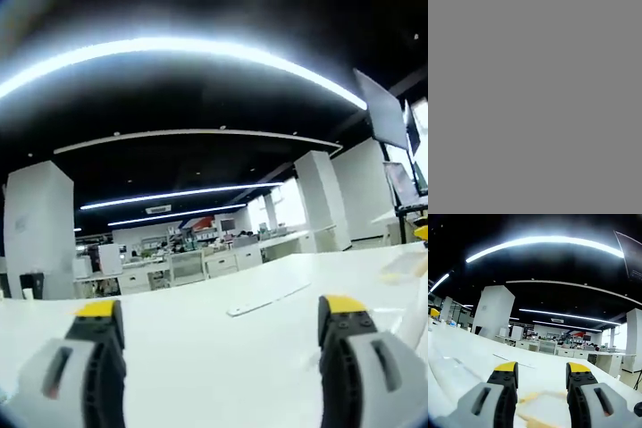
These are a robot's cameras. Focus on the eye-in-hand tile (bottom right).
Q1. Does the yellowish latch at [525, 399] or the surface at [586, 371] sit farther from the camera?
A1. yellowish latch at [525, 399]

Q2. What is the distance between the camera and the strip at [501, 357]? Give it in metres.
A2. 0.541

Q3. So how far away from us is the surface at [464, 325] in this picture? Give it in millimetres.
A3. 3685

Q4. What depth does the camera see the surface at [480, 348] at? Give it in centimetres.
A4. 57.7

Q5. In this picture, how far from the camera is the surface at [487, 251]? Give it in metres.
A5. 1.549

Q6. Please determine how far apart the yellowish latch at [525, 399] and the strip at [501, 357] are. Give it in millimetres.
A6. 417

